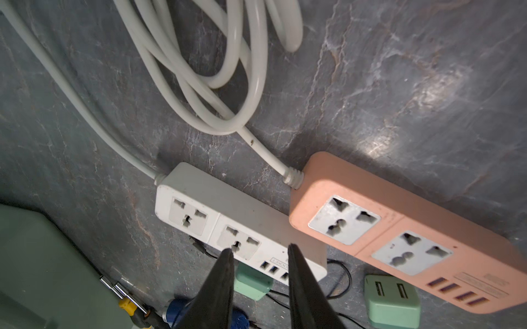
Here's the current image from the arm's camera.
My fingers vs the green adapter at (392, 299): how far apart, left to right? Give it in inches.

4.8 in right to line up with the green adapter at (392, 299).

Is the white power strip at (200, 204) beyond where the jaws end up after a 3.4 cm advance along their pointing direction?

Yes

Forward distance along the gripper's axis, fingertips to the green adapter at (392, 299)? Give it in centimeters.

Approx. 3.5 cm.

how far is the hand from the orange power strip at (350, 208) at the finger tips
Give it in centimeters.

Approximately 6.6 cm.

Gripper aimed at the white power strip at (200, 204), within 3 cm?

No

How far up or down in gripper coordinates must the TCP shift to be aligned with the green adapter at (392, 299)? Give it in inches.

The up/down offset of the green adapter at (392, 299) from the tool axis, in the tool frame, is 3.7 in down.

